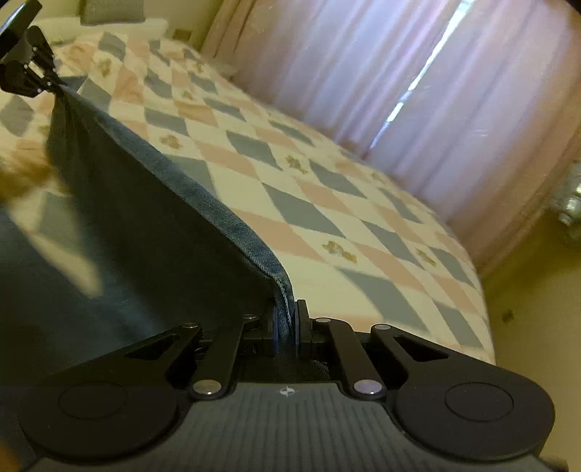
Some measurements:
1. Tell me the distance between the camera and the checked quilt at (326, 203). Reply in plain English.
From the viewpoint of this photo, the checked quilt at (326, 203) is 0.71 meters away.
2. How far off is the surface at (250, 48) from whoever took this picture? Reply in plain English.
Looking through the camera, the surface at (250, 48) is about 1.63 meters away.
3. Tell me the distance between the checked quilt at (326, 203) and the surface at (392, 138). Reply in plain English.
In the real scene, the checked quilt at (326, 203) and the surface at (392, 138) are separated by 1.14 meters, point to point.
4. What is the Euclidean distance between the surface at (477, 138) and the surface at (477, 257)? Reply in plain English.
A string stretched from the surface at (477, 138) to the surface at (477, 257) would measure 0.81 meters.
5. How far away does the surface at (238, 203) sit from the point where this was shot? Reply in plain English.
The distance from the camera to the surface at (238, 203) is 0.55 meters.
